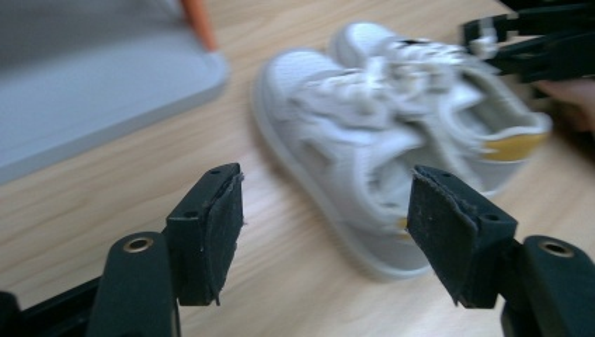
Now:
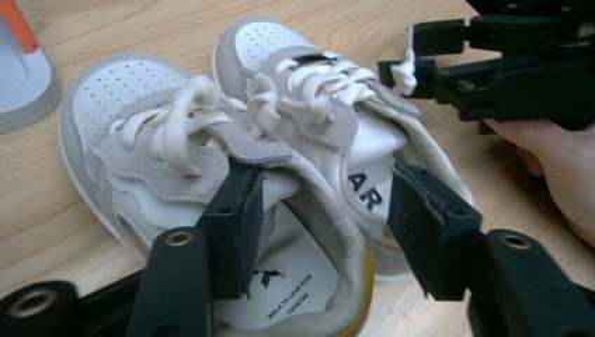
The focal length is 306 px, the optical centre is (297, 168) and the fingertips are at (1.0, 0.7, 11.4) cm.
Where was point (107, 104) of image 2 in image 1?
[294, 75]
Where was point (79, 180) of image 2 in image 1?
[273, 123]
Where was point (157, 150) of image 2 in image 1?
[345, 98]
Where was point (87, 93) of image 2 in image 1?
[278, 68]
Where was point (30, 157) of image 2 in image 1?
[220, 119]
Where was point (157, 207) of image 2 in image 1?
[343, 130]
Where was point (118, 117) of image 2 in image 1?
[306, 81]
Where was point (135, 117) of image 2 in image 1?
[323, 80]
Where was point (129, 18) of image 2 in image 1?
[257, 30]
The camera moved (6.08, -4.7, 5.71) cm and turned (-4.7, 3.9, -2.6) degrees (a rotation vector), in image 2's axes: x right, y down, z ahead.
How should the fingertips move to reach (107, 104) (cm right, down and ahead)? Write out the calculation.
Match in image 1: (294, 75)
Lens distortion: small
Without the rotation = (294, 75) rotated by (4.7, -3.9, 2.6) degrees = (278, 46)
Shift in x = 278 − 107 = 171 px
Pixels from centre = 278 − 297 = -19 px
Depth = (focal length × move right − pixels from centre × move ahead) / shift = (306 × 6.08 − (-19) × 5.71) / 171 = (1860.48 − (-108.49)) / 171 = 1968.97 / 171 = 11.5 cm
Right of the camera = (x − centre x) × depth / focal length = (107 − 297) × 11.5 / 306 = -7.1 cm
Down from the camera = (y − centre y) × depth / focal length = (104 − 168) × 11.5 / 306 = -2.4 cm
Offset = (right, down, depth) − fingertips = (-7.1, -2.4, 11.5) − (1.0, 0.7, 11.4) = (-8.1, -3.1, 0.1) cm
Between the fingers? no
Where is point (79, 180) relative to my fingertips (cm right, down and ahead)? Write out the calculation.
Match in image 1: (273, 123)
Lens distortion: small
Without the rotation = (273, 123) rotated by (4.7, -3.9, 2.6) degrees = (254, 95)
Shift in x = 254 − 79 = 175 px
Pixels from centre = 254 − 297 = -43 px
Depth = (focal length × move right − pixels from centre × move ahead) / shift = (306 × 6.08 − (-43) × 5.71) / 175 = (1860.48 − (-245.53)) / 175 = 2106.01 / 175 = 12.0 cm
Right of the camera = (x − centre x) × depth / focal length = (79 − 297) × 12.0 / 306 = -8.5 cm
Down from the camera = (y − centre y) × depth / focal length = (180 − 168) × 12.0 / 306 = 0.5 cm
Offset = (right, down, depth) − fingertips = (-8.5, 0.5, 12.0) − (1.0, 0.7, 11.4) = (-9.5, -0.2, 0.6) cm
Between the fingers? no
